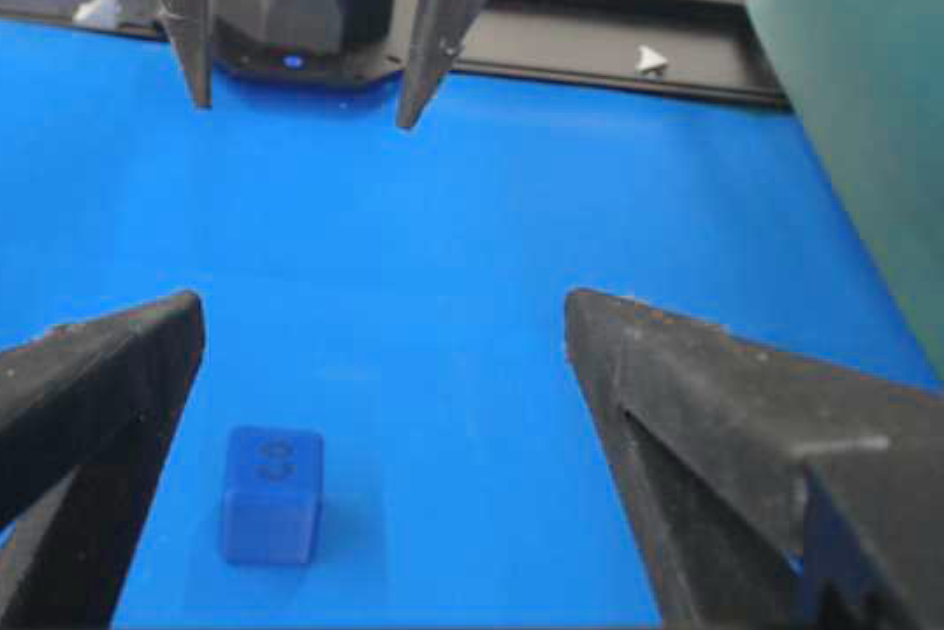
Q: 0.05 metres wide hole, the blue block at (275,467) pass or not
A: yes
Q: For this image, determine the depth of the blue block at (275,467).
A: 0.438 metres
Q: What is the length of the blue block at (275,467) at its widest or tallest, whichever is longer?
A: 0.051 metres
